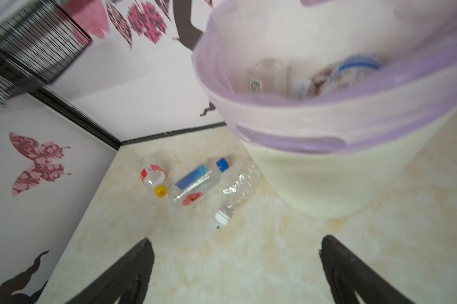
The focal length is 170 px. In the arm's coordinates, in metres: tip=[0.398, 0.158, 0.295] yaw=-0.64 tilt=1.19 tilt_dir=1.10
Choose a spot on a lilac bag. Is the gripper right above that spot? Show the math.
Lilac bag: pixel (331, 134)
Where the gripper would land: (300, 286)
Offset right in the image ~ 0.065 m
Offset up in the image ~ 0.060 m
Image right, in the arm's axes = (cos(yaw), sin(yaw)) = (cos(-0.64), sin(-0.64)) = (0.802, -0.597)
Image up, in the arm's axes = (-sin(yaw), cos(yaw)) = (0.597, 0.802)
Move = offset right * image right + offset up * image up = 0.065 * (0.802, -0.597) + 0.060 * (0.597, 0.802) = (0.088, 0.009) m
Target = tip + move = (0.398, 0.158) + (0.088, 0.009) = (0.486, 0.167) m
Length of the move = sqrt(0.088**2 + 0.009**2) = 0.088 m
Lined up (within 0.02 m)? 0.088 >= 0.02, so no
